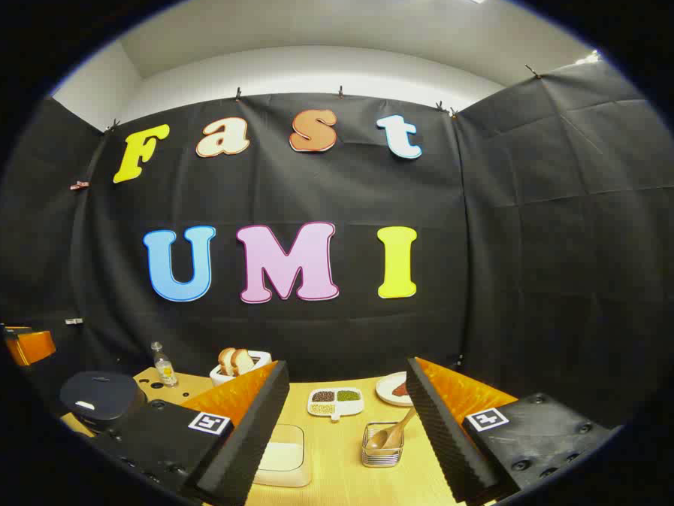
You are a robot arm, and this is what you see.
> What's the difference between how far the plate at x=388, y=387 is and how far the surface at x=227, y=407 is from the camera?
0.574 meters
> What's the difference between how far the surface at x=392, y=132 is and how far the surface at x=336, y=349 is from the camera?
0.147 meters
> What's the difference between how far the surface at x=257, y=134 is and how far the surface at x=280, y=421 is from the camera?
0.423 meters
